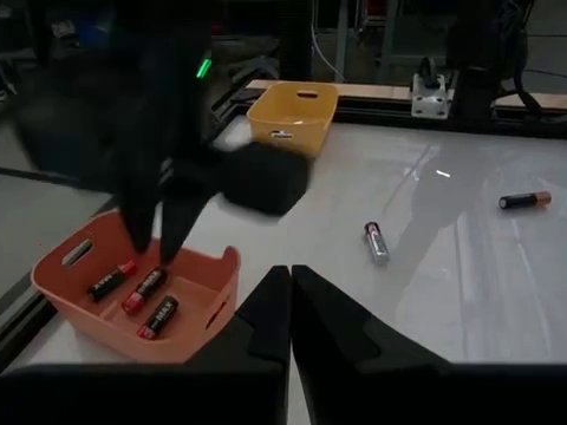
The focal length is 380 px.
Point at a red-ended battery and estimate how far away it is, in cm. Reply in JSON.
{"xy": [124, 272], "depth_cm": 35.6}
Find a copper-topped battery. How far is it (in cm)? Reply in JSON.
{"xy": [539, 198], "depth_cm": 39.9}
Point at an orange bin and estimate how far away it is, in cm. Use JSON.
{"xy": [88, 257], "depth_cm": 34.2}
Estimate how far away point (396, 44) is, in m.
2.816
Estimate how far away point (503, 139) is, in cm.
52.8
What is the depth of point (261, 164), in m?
0.205
